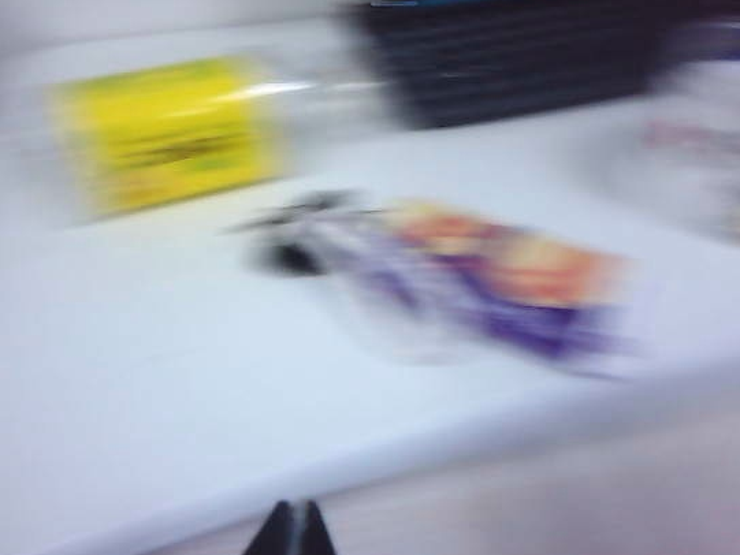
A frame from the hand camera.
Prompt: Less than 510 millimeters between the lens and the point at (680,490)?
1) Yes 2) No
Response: 1

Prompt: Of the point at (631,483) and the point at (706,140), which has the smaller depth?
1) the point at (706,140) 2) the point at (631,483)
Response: 2

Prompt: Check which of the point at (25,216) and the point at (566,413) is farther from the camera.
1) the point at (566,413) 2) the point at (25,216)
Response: 2

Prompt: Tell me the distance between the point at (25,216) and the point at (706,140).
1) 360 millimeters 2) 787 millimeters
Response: 1

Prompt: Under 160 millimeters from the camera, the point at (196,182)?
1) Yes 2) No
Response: 2

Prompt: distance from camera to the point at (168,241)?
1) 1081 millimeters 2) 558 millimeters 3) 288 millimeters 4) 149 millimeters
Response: 3

